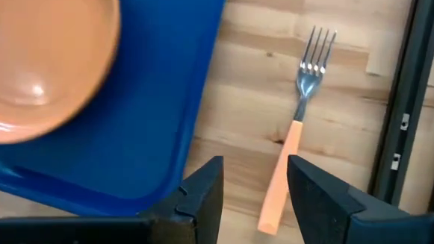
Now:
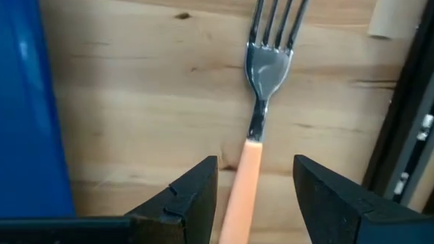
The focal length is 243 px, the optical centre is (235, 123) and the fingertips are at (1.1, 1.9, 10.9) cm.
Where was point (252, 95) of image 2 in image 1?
[298, 97]
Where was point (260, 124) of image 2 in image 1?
[302, 109]
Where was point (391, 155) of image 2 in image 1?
[386, 146]
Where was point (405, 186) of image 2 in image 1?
[399, 164]
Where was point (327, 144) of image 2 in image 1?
[344, 134]
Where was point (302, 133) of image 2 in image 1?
[327, 125]
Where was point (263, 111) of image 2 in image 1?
[304, 105]
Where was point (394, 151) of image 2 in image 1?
[388, 141]
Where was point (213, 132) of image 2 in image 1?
[274, 116]
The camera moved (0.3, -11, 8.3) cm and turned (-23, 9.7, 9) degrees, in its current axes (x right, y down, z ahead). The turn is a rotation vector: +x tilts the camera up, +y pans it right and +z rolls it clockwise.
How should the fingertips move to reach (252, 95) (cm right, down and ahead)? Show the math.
Match in image 1: (298, 97)
Lens distortion: small
Corrected for the turn = (298, 97) rotated by (23, -9.7, -9) degrees = (247, -17)
Disparity in y = -17 - 95 = -112 px
Pixels from centre = -17 - 123 = -140 px
Depth = (focal length * move down - pixels from centre * move ahead) / disparity = (243 * (-11) - (-140) * 8.3) / (-112) = (-2673 - (-1162)) / (-112) = -1511 / (-112) = 13.5 cm
Right of the camera = (x - centre x) * depth / focal length = (252 - 235) * 13.5 / 243 = 0.9 cm
Down from the camera = (y - centre y) * depth / focal length = (95 - 123) * 13.5 / 243 = -1.6 cm
Offset = (right, down, depth) - fingertips = (0.9, -1.6, 13.5) - (1.1, 1.9, 10.9) = (-0.2, -3.5, 2.6) cm
If I closed now, would that point be between the fingertips? no
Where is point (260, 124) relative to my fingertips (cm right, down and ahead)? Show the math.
Match in image 1: (302, 109)
Lens distortion: small
Corrected for the turn = (302, 109) rotated by (23, -9.7, -9) degrees = (253, -3)
Disparity in y = -3 - 124 = -127 px
Pixels from centre = -3 - 123 = -126 px
Depth = (focal length * move down - pixels from centre * move ahead) / disparity = (243 * (-11) - (-126) * 8.3) / (-127) = (-2673 - (-1045.8)) / (-127) = -1627.2 / (-127) = 12.8 cm
Right of the camera = (x - centre x) * depth / focal length = (260 - 235) * 12.8 / 243 = 1.3 cm
Down from the camera = (y - centre y) * depth / focal length = (124 - 123) * 12.8 / 243 = 0.1 cm
Offset = (right, down, depth) - fingertips = (1.3, 0.1, 12.8) - (1.1, 1.9, 10.9) = (0.2, -1.8, 1.9) cm
If I closed now, would that point be between the fingertips? no
